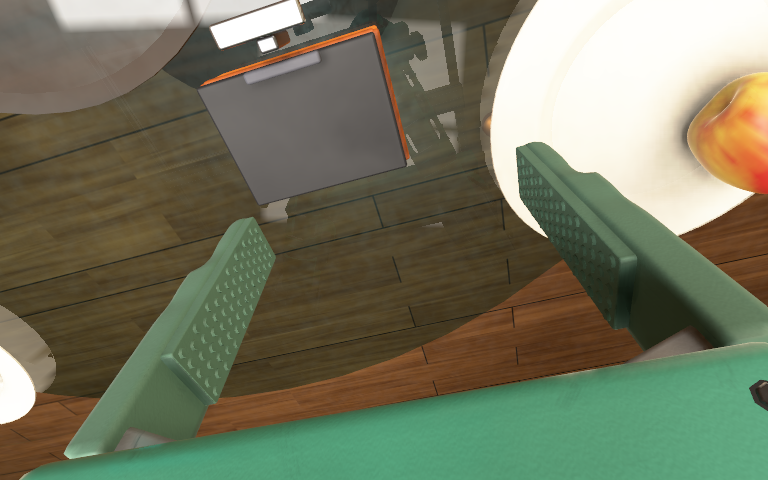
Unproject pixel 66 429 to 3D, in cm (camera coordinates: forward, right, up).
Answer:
(190.7, -167.6, -100.1)

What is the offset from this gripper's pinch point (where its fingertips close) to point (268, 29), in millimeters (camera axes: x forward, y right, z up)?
(51, -63, 101)

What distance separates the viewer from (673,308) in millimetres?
66

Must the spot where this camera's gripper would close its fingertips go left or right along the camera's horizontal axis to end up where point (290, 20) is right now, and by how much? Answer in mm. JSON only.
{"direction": "left", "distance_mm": 51}

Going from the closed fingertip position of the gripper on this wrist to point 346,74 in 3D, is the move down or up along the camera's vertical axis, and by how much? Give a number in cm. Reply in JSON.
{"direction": "up", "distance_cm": 9.2}

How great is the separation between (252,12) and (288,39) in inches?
1.57

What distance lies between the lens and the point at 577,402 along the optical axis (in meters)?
0.04

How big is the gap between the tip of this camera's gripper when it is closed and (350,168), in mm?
128

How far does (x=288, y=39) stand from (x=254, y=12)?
4.0 centimetres

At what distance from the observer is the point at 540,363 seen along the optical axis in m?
1.70

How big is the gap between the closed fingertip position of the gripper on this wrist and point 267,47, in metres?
0.13

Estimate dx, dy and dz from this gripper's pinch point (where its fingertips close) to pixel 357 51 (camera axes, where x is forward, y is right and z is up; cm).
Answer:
(7.7, -1.7, 10.3)

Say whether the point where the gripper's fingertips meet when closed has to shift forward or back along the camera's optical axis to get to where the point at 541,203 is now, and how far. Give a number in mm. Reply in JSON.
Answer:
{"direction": "back", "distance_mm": 29}

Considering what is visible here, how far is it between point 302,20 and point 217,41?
1.92 inches

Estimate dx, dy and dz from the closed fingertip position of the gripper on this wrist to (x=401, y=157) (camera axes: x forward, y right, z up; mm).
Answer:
(116, 12, 47)

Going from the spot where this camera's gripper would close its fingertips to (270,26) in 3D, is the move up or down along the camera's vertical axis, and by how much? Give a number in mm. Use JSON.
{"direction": "up", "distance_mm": 103}

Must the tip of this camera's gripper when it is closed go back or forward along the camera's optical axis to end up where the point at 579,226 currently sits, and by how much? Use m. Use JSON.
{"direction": "back", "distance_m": 0.055}

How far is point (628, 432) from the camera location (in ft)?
0.12

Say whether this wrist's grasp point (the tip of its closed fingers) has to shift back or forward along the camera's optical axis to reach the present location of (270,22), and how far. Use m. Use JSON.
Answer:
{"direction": "forward", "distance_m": 0.049}

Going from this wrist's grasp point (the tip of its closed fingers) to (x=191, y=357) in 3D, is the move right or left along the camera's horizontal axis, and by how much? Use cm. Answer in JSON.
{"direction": "left", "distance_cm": 5.1}
